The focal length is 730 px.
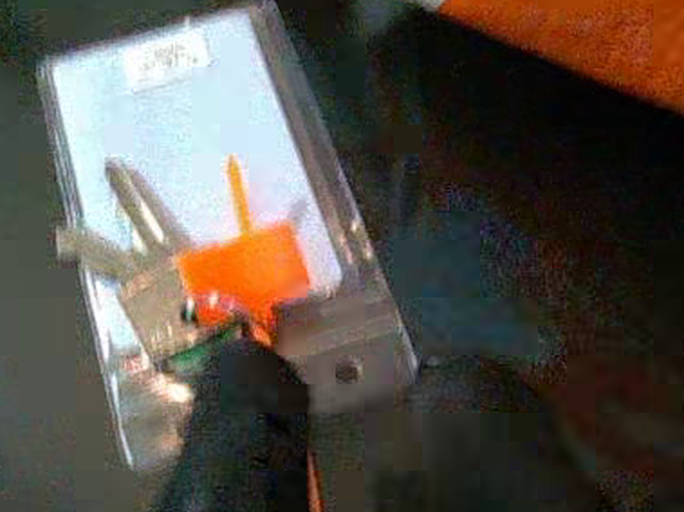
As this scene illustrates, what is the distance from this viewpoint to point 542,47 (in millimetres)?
158

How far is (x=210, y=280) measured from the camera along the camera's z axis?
145mm

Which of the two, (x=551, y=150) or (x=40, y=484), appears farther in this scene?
(x=551, y=150)

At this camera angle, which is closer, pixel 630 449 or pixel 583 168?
pixel 630 449

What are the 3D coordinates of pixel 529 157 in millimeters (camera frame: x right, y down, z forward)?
(45, -23, 179)

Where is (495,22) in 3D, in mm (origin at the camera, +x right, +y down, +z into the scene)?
(32, -49, 160)

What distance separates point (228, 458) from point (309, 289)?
0.290 feet

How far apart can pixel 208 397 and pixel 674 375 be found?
114mm

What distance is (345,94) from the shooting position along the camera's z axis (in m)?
0.186

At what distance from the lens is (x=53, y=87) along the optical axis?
18.6cm

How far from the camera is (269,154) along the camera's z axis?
0.572 feet

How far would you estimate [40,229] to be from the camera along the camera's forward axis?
0.564 ft

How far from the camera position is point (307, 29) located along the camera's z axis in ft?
0.645

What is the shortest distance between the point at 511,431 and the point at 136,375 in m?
0.097

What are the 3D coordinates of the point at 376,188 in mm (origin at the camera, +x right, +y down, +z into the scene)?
(8, -16, 174)

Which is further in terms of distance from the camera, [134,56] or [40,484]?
[134,56]

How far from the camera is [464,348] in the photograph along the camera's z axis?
15.8 cm

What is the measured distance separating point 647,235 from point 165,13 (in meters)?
0.133

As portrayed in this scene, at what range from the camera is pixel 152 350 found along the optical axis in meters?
0.148

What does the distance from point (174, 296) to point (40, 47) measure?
92 mm

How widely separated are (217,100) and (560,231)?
0.285ft
